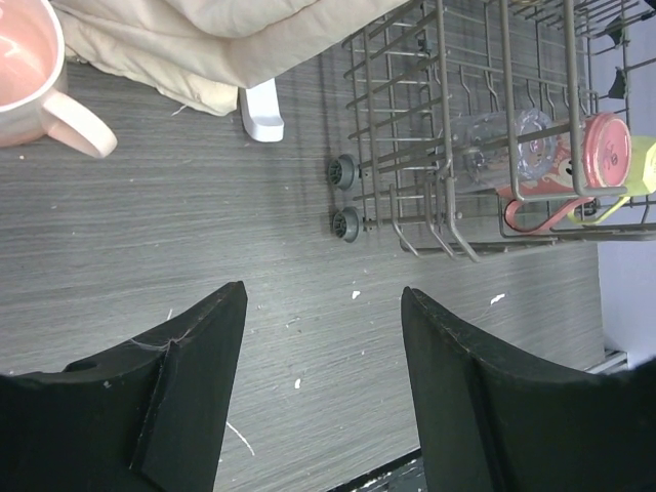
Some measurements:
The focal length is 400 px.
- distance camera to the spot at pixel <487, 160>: 39 centimeters
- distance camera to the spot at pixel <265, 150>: 37 centimeters
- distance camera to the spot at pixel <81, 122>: 23 centimeters
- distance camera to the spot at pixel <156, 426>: 7 centimeters
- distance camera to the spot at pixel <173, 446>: 8 centimeters
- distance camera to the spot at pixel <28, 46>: 27 centimeters
